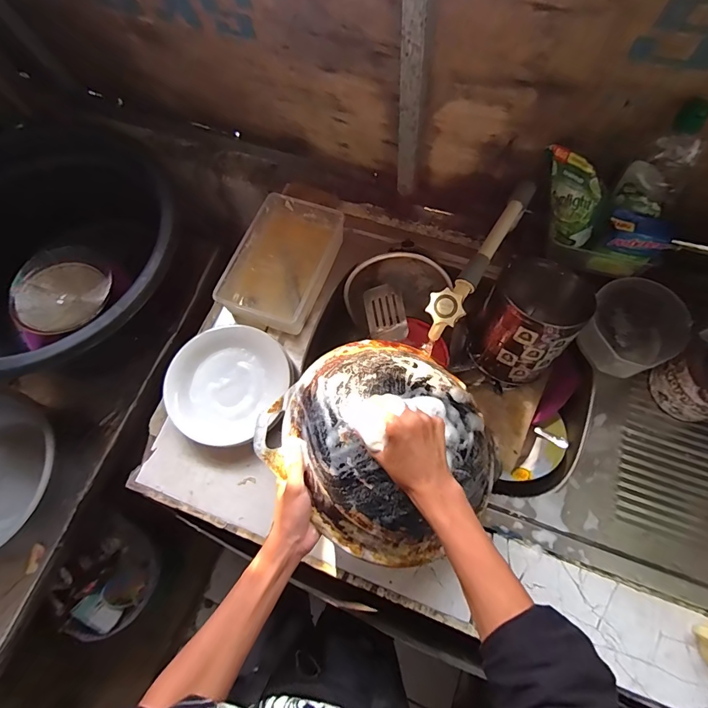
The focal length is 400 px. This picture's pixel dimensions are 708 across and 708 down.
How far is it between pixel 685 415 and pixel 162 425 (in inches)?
31.86

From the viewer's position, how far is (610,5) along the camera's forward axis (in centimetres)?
41.8

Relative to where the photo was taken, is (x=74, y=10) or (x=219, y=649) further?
(x=74, y=10)

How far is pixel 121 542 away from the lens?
3.404ft

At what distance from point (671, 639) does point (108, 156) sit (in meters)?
1.257

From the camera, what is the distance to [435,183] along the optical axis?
74.5cm

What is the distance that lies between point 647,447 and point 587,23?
56.8cm

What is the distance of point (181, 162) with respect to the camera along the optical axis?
87.9cm

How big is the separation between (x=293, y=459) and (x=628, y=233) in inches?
22.54

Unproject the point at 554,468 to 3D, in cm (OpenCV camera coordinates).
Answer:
(31.6, 18.0, 63.4)

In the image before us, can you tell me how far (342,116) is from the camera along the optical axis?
68.2 centimetres

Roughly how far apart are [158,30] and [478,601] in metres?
0.932

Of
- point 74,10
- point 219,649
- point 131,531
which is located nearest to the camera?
point 219,649

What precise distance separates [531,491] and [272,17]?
0.782 metres

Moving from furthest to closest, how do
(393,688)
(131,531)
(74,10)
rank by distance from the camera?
(131,531) > (74,10) > (393,688)

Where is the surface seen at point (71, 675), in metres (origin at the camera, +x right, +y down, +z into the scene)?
(-0.723, 0.823, 1.029)

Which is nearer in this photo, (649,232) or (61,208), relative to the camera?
(649,232)

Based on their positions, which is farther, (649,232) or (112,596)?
(112,596)

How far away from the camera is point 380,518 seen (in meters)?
0.465

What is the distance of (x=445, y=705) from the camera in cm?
109.9

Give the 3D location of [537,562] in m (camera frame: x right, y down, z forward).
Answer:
(0.253, 0.288, 0.555)

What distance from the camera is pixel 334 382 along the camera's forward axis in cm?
52.5

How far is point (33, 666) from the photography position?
98.9 cm
